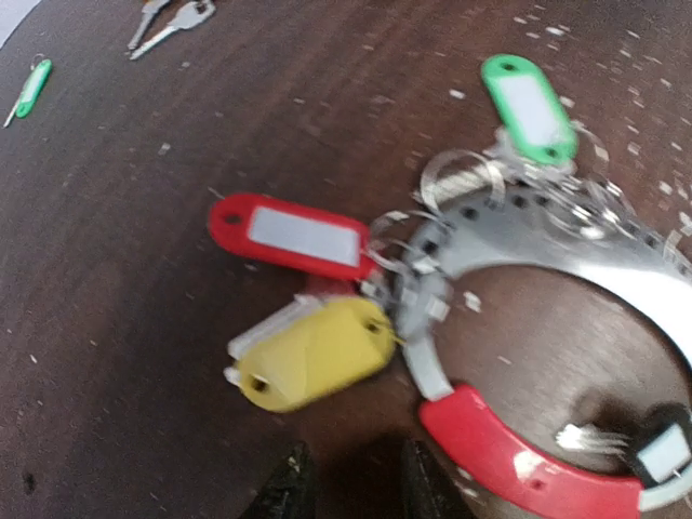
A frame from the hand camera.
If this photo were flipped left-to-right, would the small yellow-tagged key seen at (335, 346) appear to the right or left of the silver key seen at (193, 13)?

Left

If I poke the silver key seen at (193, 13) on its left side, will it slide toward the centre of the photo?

Yes

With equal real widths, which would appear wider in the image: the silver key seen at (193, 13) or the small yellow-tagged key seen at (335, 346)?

The small yellow-tagged key

